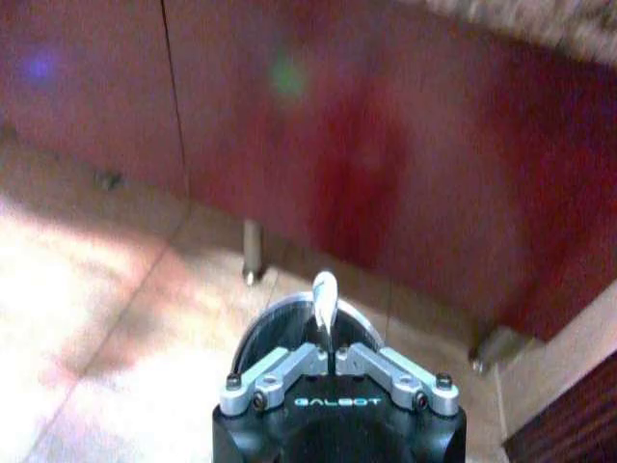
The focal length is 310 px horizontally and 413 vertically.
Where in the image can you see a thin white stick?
(325, 300)

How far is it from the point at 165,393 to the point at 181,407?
42 mm

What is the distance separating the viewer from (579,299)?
0.542 meters

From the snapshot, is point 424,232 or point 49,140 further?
point 49,140

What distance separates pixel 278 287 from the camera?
809 mm

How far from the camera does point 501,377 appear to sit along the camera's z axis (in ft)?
2.432

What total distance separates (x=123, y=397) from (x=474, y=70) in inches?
28.93

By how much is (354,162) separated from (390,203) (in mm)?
85

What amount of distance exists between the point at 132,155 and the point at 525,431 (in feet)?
2.909

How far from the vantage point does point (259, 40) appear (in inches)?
17.70

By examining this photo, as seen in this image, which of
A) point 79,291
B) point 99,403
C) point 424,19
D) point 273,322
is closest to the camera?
point 424,19

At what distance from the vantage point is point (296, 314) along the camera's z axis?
476 mm

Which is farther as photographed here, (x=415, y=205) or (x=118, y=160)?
(x=118, y=160)

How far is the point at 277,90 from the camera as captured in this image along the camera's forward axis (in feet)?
1.586

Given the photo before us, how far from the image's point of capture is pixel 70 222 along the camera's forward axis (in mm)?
819

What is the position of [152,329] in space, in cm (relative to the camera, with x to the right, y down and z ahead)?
(-35.1, 15.4, 69.7)

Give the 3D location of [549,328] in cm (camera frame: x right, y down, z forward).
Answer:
(45.5, 13.0, 59.0)

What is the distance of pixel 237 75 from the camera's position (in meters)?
0.487
